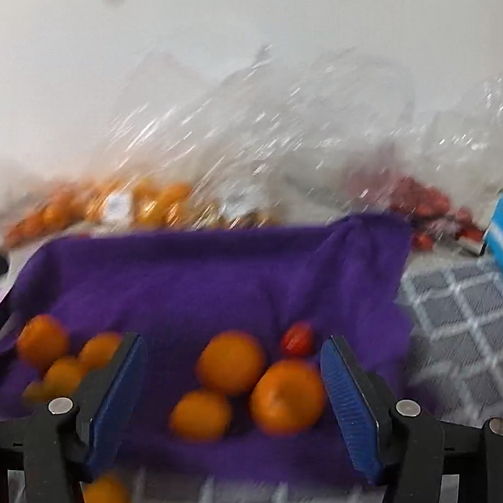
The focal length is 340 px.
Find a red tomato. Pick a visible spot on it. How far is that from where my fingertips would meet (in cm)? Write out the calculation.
Where the fingertips would meet: at (236, 347), depth ≈ 12.9 cm
Red tomato: at (296, 340), depth ≈ 22.0 cm
Ahead = object depth - fingertip depth = 22.0 - 12.9 = 9.1 cm
Right of the fingertips ≈ 4.1 cm
Down from the fingertips ≈ 2.2 cm
Straight-line distance = √(ahead² + right² + down²) = √(9.1² + 4.1² + 2.2²) = 10.2 cm
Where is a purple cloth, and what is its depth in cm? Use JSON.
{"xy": [206, 286], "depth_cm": 30.2}
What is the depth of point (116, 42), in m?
0.379
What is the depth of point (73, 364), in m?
0.212
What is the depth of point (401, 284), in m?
0.269
